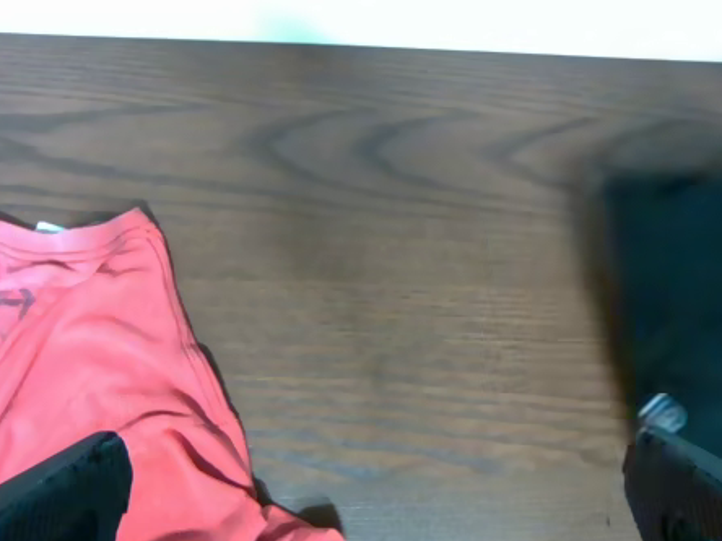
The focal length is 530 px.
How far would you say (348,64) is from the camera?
0.455 meters

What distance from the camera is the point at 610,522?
14.29 inches

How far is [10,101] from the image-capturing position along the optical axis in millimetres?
426

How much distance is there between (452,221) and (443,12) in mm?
171

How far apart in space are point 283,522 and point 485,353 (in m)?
0.182

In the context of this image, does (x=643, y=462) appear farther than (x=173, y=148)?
No

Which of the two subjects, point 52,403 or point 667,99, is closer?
point 52,403

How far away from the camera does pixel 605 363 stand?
1.298 ft

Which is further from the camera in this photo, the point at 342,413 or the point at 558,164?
the point at 558,164

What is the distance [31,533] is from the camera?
2.80 inches

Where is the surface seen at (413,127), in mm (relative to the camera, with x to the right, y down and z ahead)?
(45, -120, 442)

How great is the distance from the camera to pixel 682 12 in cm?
42.3

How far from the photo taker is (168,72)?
17.41 inches

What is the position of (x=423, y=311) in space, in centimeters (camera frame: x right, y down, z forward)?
(4.8, 3.1, 39.8)

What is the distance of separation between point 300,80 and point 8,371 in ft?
1.007

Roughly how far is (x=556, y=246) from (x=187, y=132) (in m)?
0.310

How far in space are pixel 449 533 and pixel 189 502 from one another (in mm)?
174

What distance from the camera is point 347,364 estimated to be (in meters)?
0.383

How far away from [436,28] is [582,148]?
0.531 ft

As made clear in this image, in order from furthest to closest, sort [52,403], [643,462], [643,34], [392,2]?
1. [643,34]
2. [392,2]
3. [52,403]
4. [643,462]

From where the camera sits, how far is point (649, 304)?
41.1cm

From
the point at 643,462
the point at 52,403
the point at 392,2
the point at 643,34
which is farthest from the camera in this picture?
the point at 643,34

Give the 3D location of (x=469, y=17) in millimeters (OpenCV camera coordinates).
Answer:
(89, -209, 430)
